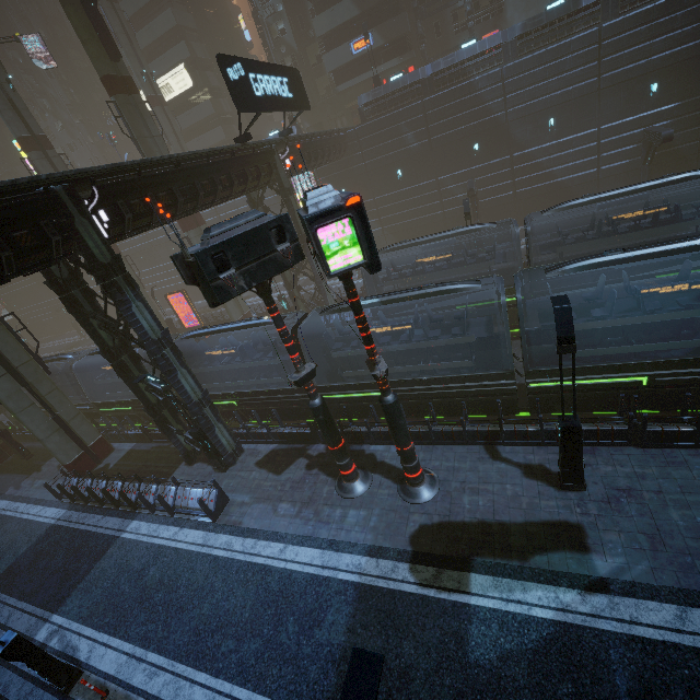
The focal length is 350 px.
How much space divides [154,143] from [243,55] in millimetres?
38909

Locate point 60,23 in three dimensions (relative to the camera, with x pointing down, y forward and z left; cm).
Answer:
(-5130, 5500, 4546)

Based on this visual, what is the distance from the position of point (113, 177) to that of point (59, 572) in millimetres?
15048

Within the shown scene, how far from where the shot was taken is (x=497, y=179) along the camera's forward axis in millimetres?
29688

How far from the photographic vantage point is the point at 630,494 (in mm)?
9445

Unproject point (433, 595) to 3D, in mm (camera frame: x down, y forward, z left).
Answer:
(6259, 8922, -2133)

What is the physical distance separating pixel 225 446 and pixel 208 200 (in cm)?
1124

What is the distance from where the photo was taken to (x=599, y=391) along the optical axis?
11461mm

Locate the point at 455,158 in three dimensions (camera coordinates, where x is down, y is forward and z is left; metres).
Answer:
(-16.41, 29.92, -9.02)

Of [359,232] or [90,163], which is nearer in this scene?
[359,232]

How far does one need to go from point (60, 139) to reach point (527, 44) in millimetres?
69248

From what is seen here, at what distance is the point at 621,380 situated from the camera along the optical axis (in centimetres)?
1101

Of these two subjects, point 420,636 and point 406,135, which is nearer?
point 420,636

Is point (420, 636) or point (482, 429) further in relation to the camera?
point (482, 429)

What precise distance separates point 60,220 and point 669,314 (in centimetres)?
1775

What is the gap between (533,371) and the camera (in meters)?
11.7

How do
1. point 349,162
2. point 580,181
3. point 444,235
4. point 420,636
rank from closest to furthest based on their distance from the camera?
point 420,636
point 444,235
point 580,181
point 349,162

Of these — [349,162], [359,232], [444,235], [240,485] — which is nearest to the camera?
[359,232]

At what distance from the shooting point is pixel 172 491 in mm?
14719

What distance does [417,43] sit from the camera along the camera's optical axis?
118 feet

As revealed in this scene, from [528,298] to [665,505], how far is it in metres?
13.3

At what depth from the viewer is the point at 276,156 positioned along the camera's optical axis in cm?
2181

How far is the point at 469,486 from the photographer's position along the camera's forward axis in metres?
11.2
